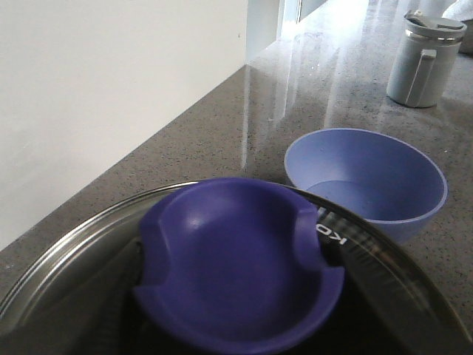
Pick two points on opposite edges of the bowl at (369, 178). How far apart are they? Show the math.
Actual size ~ 14.6 cm
Edge pixels: (301, 137), (437, 212)
Size in pixels = sqrt((437 - 301)**2 + (212 - 137)**2) = 155 px
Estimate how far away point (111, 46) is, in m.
0.40
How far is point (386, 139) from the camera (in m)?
0.41
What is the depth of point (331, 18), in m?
1.04
